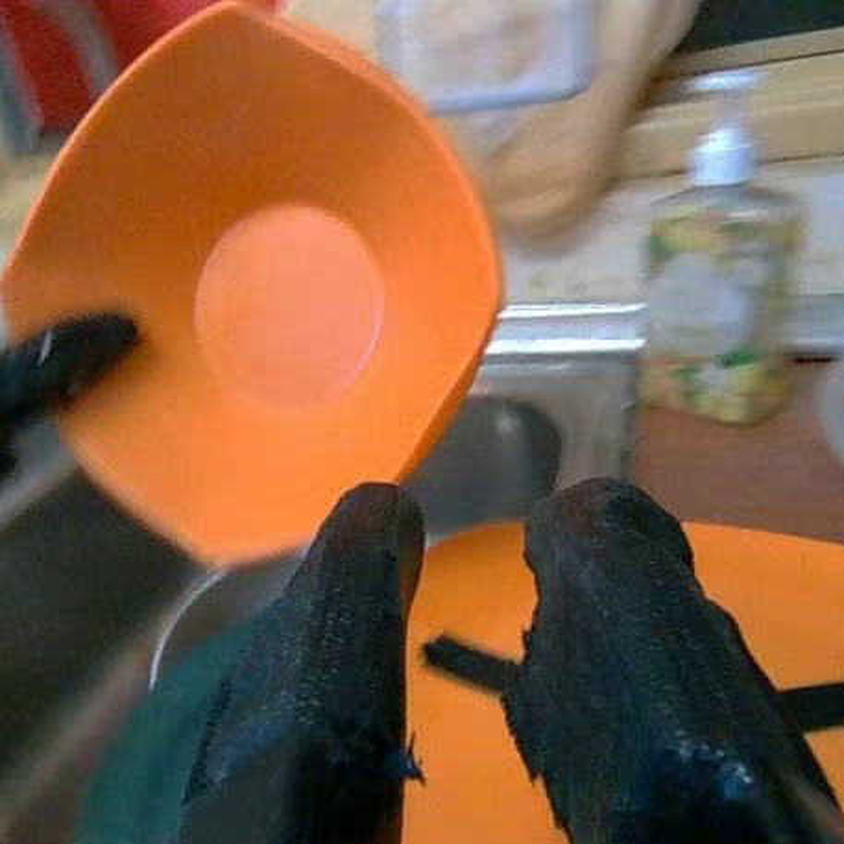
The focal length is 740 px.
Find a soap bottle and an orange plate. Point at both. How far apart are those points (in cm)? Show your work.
Soap bottle: pixel (723, 239), depth ≈ 39.3 cm
Orange plate: pixel (255, 198), depth ≈ 32.9 cm
Offset in the image plane ≈ 23.6 cm
Depth offset = 39.3 − 32.9 = 6.4 cm
Straight-line distance = √(offset in the image plane² + depth offset²) = √(23.6² + 6.4²) = 24.5 cm
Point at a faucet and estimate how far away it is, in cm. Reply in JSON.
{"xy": [95, 54], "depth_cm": 59.1}
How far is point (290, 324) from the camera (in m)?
0.332
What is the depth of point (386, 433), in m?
0.289
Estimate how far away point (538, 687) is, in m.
0.084
